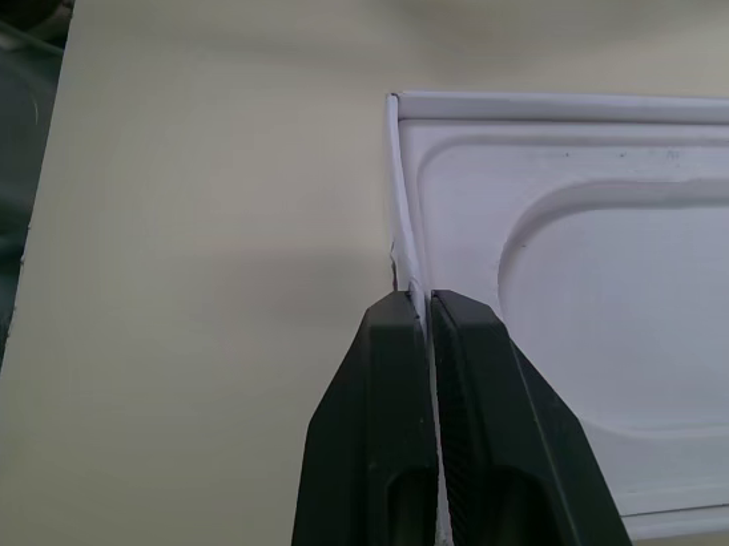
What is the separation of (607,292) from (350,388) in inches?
2.71

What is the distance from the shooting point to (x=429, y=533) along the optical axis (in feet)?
0.202

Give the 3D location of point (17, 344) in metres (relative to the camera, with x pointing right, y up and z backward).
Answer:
(-0.075, -0.016, -0.113)

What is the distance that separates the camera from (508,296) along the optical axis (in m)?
0.110

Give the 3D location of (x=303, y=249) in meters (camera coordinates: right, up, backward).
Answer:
(-0.014, 0.005, -0.119)

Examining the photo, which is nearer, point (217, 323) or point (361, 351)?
point (361, 351)

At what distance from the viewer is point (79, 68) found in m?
0.143

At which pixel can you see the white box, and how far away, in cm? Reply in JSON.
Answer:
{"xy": [648, 300], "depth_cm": 11.2}

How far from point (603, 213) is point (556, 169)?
1.6 centimetres

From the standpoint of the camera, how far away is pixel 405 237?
4.06 inches

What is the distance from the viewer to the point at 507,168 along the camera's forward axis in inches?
4.58

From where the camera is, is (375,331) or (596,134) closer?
(375,331)

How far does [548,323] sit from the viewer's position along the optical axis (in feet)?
0.355

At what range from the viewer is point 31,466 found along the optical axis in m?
0.103

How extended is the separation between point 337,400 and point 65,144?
0.356 feet

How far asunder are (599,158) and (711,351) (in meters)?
0.048

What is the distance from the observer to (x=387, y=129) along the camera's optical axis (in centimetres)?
12.1
